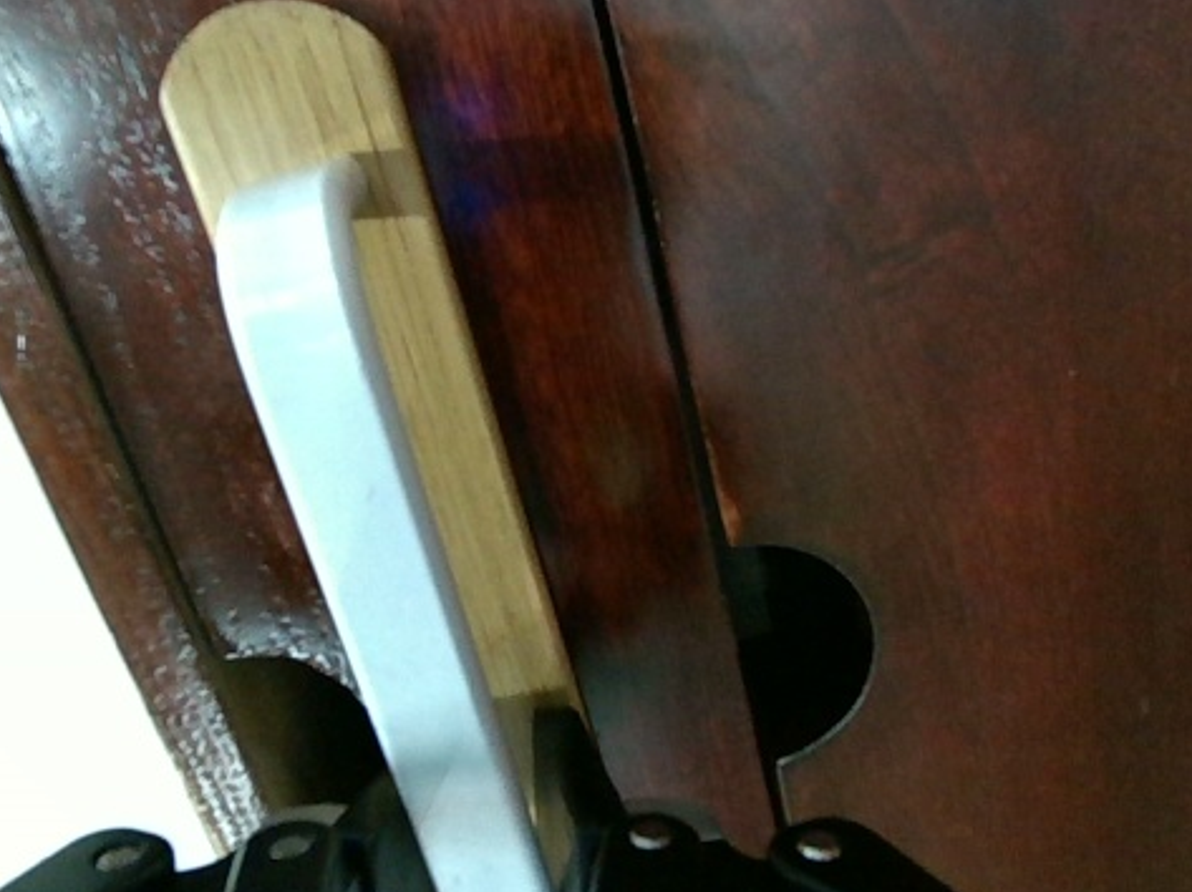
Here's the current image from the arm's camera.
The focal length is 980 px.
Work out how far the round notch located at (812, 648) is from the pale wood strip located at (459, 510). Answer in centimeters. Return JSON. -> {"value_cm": 6.3}
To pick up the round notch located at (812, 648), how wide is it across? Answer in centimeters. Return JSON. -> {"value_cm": 2.1}
